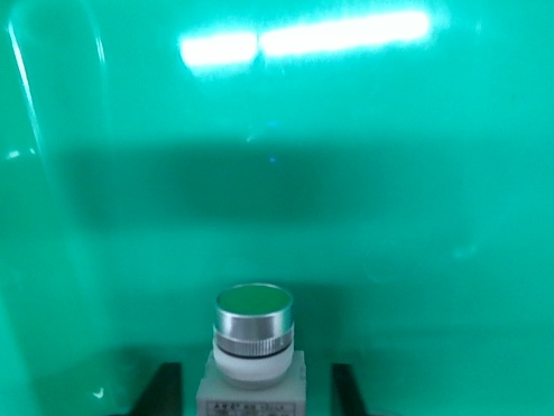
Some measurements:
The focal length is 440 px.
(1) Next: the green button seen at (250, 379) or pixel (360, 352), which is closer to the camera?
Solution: The green button seen at (250, 379).
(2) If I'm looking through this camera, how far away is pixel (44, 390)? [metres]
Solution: 0.145 m.
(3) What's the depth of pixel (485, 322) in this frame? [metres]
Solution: 0.164 m.
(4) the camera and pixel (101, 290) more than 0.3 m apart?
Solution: No.
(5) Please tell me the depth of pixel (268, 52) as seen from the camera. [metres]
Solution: 0.143 m.
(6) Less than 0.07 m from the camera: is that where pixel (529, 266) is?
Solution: No.
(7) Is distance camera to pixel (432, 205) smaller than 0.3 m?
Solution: Yes.
